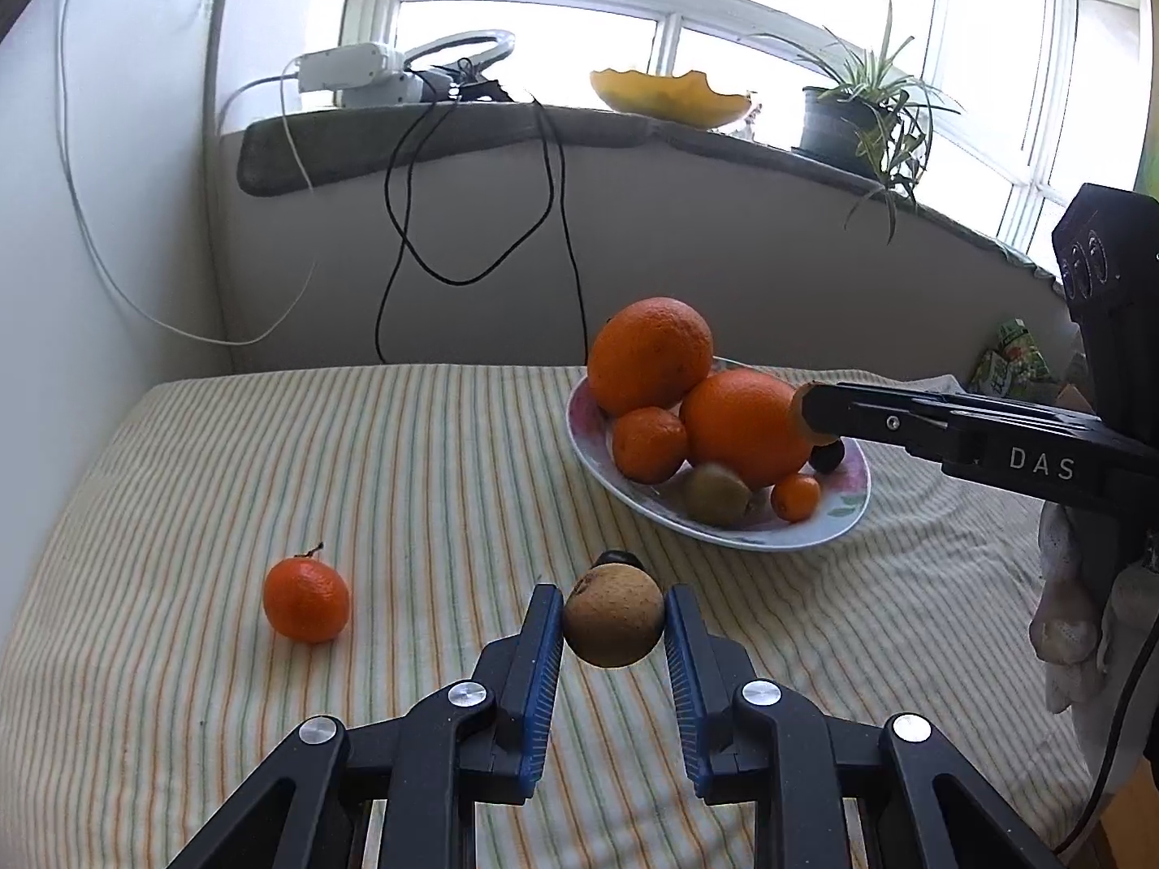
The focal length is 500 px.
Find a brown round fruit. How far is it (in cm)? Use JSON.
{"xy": [612, 621], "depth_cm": 10.6}
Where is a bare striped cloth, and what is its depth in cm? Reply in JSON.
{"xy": [305, 464], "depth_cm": 24.6}
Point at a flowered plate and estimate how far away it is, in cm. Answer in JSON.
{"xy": [847, 490], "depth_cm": 25.8}
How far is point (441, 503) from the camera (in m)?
0.243
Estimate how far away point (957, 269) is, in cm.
60.7
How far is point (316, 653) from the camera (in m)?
0.169
